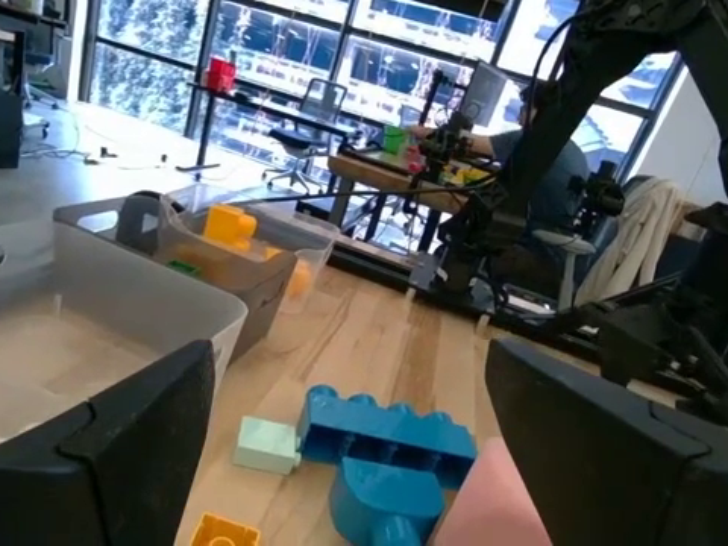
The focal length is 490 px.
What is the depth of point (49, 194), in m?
3.20
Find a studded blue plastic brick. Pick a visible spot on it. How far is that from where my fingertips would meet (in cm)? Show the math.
Where the fingertips would meet: pixel (359, 363), depth ~ 11.0 cm
Studded blue plastic brick: pixel (387, 502), depth ~ 28.5 cm
Ahead = object depth - fingertip depth = 28.5 - 11.0 = 17.5 cm
Right of the fingertips ~ 3.3 cm
Down from the fingertips ~ 11.2 cm
Straight-line distance = sqrt(ahead**2 + right**2 + down**2) = sqrt(17.5**2 + 3.3**2 + 11.2**2) = 21.0 cm
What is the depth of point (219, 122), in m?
4.65
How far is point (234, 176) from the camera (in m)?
4.60
